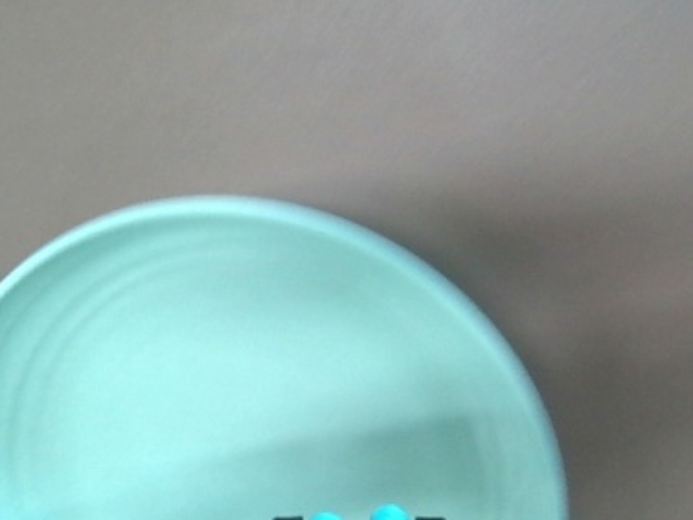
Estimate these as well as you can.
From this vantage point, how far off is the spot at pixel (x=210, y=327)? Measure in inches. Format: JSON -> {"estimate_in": 9.0}
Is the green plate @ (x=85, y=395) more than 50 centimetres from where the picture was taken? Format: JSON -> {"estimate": false}
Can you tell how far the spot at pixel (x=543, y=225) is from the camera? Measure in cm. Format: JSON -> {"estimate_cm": 21.2}
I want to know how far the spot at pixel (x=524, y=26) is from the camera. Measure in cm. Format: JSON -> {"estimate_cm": 20.3}
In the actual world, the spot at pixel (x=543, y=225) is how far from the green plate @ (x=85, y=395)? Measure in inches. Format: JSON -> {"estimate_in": 6.2}
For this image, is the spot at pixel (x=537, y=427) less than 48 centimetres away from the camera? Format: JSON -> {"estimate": true}
